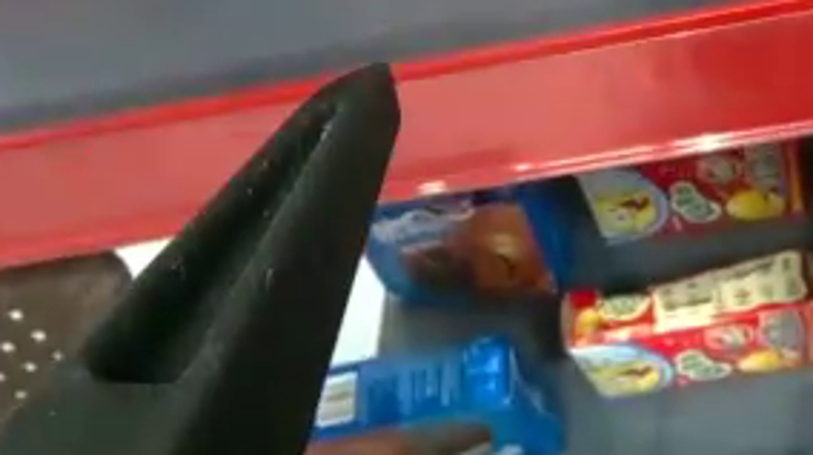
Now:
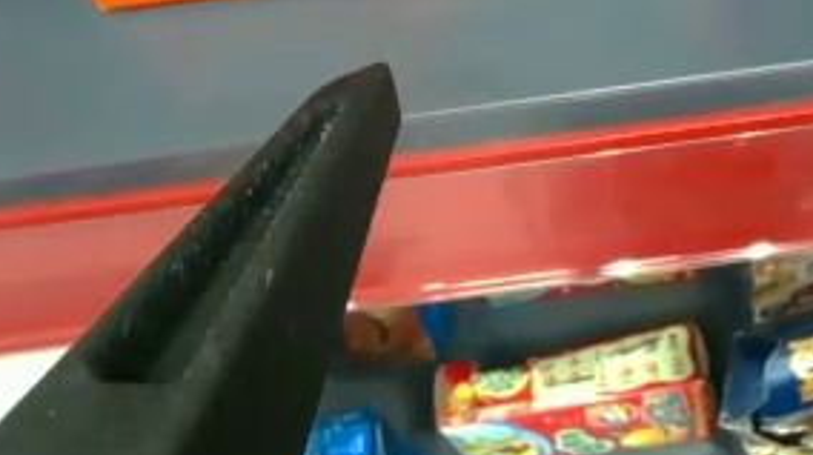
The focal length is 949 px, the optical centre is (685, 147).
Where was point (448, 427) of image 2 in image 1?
[575, 349]
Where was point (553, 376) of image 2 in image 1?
[673, 299]
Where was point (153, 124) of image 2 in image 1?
[335, 21]
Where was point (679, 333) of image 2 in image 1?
[792, 257]
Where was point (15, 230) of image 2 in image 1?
[227, 114]
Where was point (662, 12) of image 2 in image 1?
out of view
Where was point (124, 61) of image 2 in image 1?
out of view
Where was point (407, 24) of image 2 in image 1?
out of view
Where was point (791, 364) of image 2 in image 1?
out of view
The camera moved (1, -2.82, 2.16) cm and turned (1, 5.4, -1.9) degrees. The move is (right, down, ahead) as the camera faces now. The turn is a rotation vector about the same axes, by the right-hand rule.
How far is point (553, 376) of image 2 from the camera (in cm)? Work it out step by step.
Match in image 1: (673, 299)
Lens distortion: small
With the camera's turn undone = (673, 299) rotated by (-1, -5.4, 1.9) degrees = (578, 315)
Disparity in y = 315 - 376 = -61 px
Pixels from centre = 315 - 147 = 168 px
Depth = (focal length * move down - pixels from centre * move ahead) / disparity = (949 * (-2.82) - 168 * 2.16) / (-61) = (-2676.18 - 362.88) / (-61) = -3039.06 / (-61) = 49.8 cm
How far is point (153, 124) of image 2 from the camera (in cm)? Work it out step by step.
Match in image 1: (335, 21)
Lens distortion: small
With the camera's turn undone = (335, 21) rotated by (-1, -5.4, 1.9) degrees = (235, 20)
Disparity in y = 20 - 124 = -104 px
Pixels from centre = 20 - 147 = -127 px
Depth = (focal length * move down - pixels from centre * move ahead) / disparity = (949 * (-2.82) - (-127) * 2.16) / (-104) = (-2676.18 - (-274.32)) / (-104) = -2401.86 / (-104) = 23.1 cm
